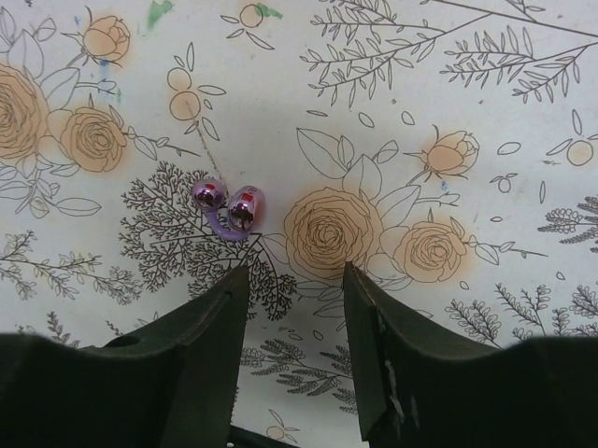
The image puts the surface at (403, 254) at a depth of 5.9 inches.
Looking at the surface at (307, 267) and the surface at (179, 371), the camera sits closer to the surface at (179, 371).
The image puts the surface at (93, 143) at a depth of 6.0 inches.
